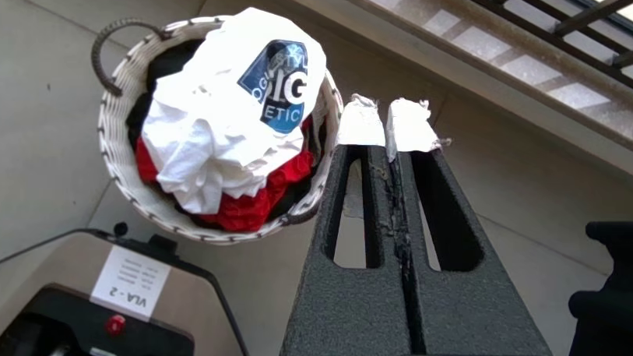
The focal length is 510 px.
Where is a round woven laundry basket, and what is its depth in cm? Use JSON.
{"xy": [124, 86], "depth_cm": 83.1}
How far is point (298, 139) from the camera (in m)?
0.806
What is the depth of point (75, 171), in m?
1.128
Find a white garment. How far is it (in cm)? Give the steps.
Position in the image: (232, 105)
Edges: (159, 183), (309, 37)
Size in the image = sqrt((309 - 159)**2 + (183 - 37)**2) = 209 px
Real size ~ 31.0 cm
Distance = focal length * real size / size in the image = 510 * 31.0 / 209 = 75.6 cm
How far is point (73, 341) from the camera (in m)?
0.902
